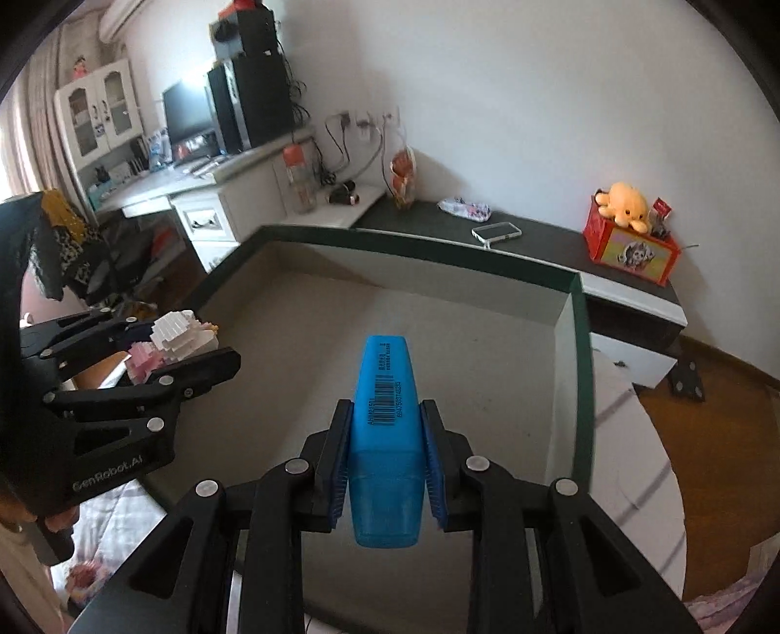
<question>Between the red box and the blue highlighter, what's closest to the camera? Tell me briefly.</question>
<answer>That's the blue highlighter.</answer>
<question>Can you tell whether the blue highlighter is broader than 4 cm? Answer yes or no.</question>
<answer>No.</answer>
